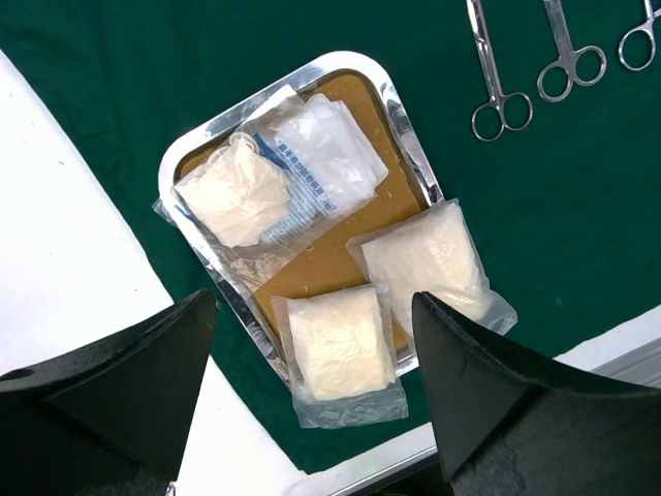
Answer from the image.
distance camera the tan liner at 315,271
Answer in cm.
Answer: 33.4 cm
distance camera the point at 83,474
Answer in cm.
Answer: 7.2 cm
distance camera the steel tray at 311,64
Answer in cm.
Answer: 27.9 cm
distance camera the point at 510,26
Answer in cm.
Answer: 29.3 cm
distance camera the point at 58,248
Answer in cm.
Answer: 31.9 cm
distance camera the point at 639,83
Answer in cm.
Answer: 31.0 cm
